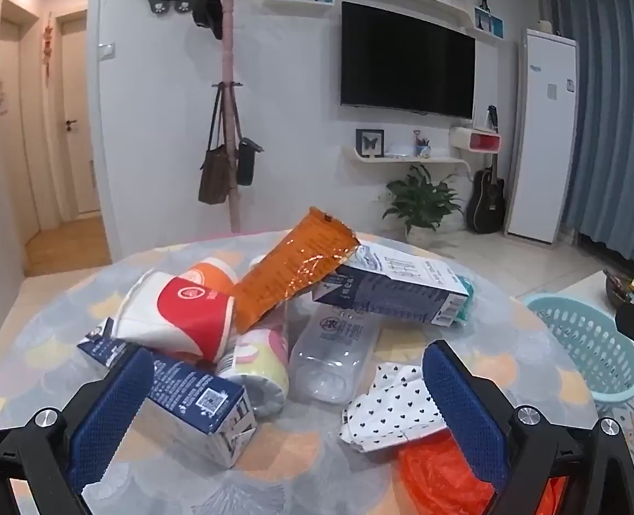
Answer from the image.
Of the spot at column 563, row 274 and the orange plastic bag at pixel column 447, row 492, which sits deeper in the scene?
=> spot at column 563, row 274
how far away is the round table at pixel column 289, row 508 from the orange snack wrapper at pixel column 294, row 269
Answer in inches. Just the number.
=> 6.3
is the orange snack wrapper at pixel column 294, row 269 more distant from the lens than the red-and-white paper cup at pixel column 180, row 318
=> yes
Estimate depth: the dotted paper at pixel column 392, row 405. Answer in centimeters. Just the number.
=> 21.5
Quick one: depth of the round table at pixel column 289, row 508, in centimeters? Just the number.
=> 15.5
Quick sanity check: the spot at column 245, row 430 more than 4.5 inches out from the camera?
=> yes
